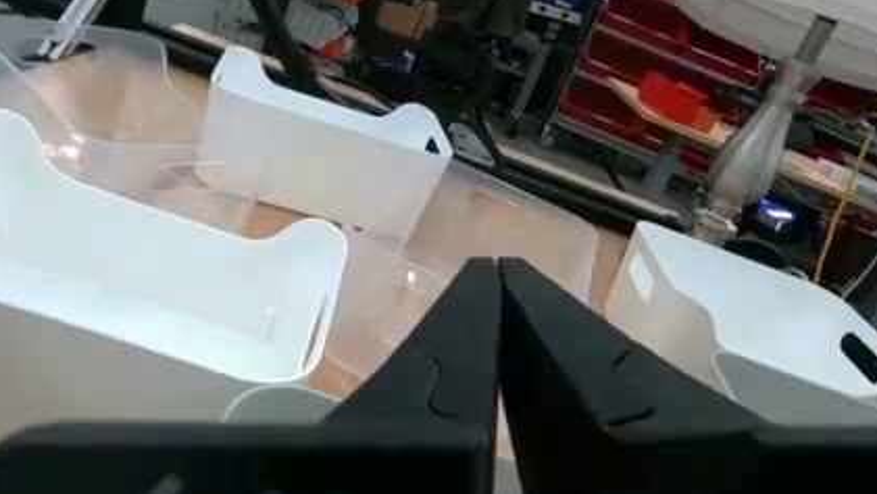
Teleop check: in the wrist view, should I jog up or down to line up with the white basket near (98, 303), and how far? Give it in centimeters. -> Just 13.0 cm down.
how far in front of the tool tip is the white basket near (98, 303), along the approach
Give it in centimeters. -> That'd be 20.4 cm.
Say whether the arm needs to shift left or right to align with the white basket near (98, 303). -> It's left for the white basket near (98, 303).
